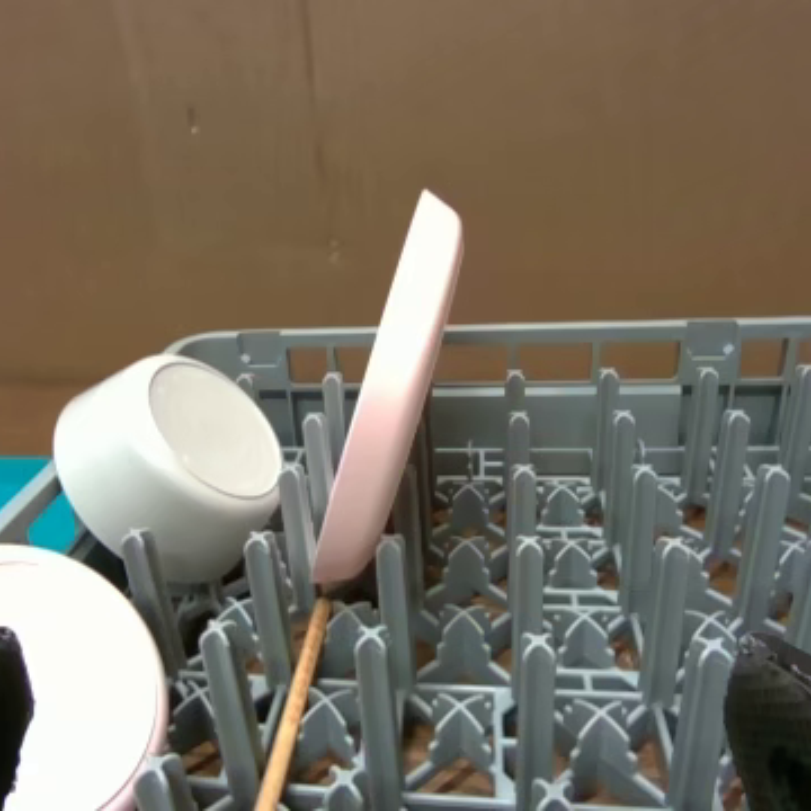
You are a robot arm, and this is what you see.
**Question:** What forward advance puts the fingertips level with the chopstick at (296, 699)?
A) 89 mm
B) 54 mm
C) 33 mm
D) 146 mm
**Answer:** D

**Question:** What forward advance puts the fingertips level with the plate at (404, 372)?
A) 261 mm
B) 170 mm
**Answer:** B

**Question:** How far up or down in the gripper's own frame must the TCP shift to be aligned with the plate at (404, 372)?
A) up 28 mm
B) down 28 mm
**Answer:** B

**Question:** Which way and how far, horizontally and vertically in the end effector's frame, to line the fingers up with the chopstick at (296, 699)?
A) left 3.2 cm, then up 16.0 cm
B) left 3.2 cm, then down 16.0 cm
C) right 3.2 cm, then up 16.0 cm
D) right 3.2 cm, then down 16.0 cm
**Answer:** B

